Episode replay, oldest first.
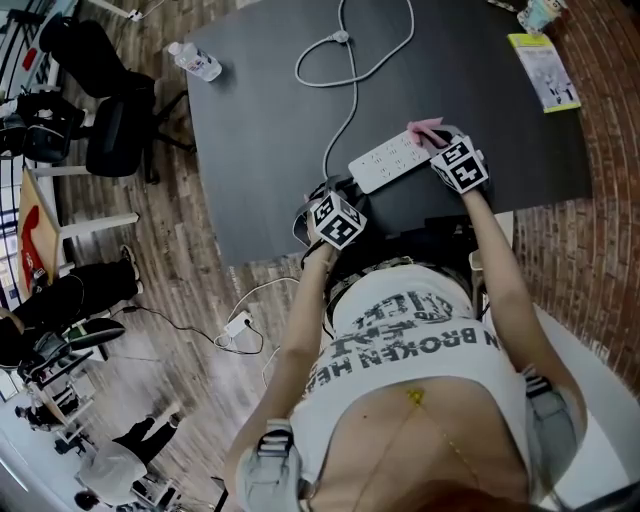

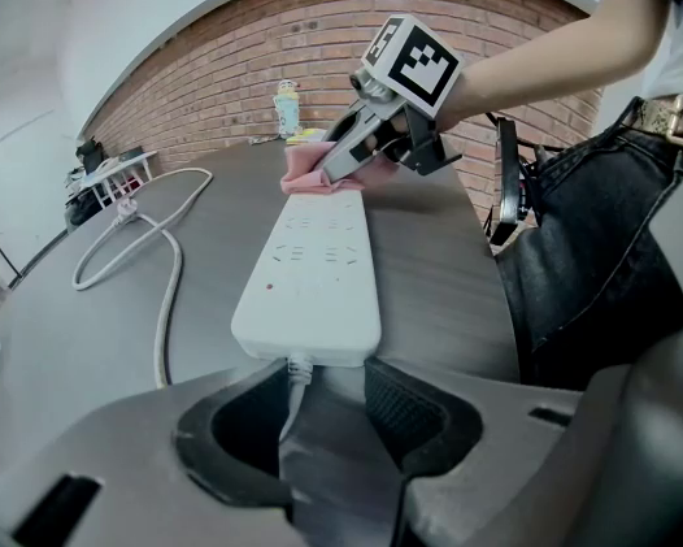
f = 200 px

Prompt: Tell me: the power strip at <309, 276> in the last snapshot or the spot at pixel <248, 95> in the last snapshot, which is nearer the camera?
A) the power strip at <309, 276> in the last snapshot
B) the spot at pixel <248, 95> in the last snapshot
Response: A)

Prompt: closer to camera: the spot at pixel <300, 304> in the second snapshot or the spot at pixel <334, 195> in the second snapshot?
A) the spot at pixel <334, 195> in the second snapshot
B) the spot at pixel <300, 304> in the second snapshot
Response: B)

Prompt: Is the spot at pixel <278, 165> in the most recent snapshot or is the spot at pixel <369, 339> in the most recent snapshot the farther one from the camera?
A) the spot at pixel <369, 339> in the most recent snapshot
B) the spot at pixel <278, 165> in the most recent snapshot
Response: B)

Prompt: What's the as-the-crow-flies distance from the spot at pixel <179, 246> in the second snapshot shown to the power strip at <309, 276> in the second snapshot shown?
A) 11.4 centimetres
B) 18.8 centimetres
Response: B)

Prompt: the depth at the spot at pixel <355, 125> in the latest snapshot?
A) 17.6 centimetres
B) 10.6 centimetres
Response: A)

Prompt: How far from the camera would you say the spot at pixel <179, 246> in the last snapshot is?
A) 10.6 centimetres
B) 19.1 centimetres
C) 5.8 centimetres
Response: B)

